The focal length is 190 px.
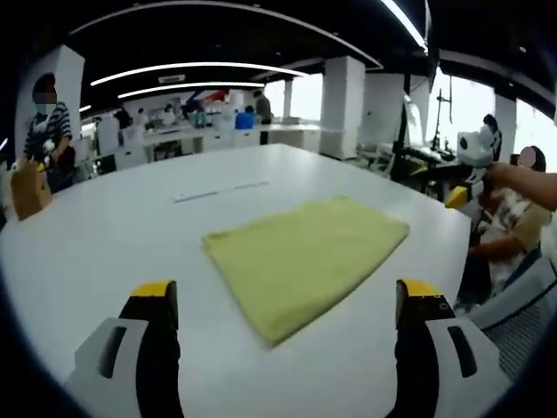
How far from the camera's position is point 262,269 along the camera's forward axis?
263mm

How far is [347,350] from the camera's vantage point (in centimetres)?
14.9

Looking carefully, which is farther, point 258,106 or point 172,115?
point 172,115

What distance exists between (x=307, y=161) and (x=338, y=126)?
139.27 inches

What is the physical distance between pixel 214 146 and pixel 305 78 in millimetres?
4135

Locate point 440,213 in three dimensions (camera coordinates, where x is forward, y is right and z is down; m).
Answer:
(0.418, 0.494, 0.017)

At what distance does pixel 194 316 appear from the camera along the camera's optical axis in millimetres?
187

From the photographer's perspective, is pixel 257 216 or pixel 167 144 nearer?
pixel 257 216

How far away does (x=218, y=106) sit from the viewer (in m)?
5.118

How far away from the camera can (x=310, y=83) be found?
4.470 metres

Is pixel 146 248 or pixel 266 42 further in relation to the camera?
pixel 266 42

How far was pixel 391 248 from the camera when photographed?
299mm

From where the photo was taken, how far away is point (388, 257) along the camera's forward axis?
0.279 m

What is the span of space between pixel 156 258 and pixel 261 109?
4.060 meters

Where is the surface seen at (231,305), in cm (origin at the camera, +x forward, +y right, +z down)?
(20.9, -5.9, 12.1)

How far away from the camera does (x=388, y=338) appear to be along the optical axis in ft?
0.497

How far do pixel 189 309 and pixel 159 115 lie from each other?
6.217 metres

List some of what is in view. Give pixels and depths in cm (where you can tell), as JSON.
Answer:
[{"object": "yellow garment", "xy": [304, 255], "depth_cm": 29.2}, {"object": "white worktop", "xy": [108, 234]}]
